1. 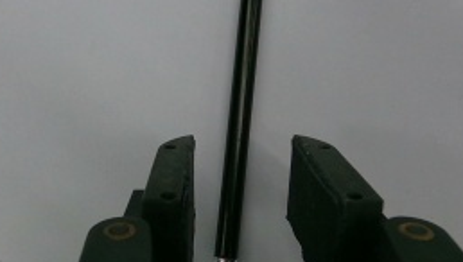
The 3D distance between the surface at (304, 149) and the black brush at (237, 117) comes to 3.8 centimetres.
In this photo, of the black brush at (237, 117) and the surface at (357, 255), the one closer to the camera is the surface at (357, 255).
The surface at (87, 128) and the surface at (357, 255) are 9.4 centimetres apart.
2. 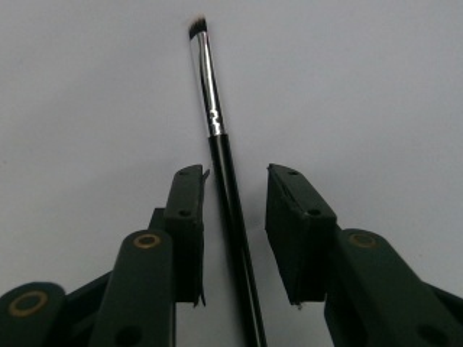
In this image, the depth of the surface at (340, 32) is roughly 13.1 centimetres.
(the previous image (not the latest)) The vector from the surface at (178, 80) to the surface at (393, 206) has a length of 8.3 centimetres.
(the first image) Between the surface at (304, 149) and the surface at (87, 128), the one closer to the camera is the surface at (304, 149).
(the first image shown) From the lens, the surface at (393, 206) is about 13.0 centimetres away.
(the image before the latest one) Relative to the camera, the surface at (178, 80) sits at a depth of 13.2 centimetres.
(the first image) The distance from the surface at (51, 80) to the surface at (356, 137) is 10.5 centimetres.
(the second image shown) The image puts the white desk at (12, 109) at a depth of 11.7 centimetres.
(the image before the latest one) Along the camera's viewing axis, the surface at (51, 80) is 13.1 centimetres out.
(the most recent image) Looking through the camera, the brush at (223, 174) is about 11.8 centimetres away.
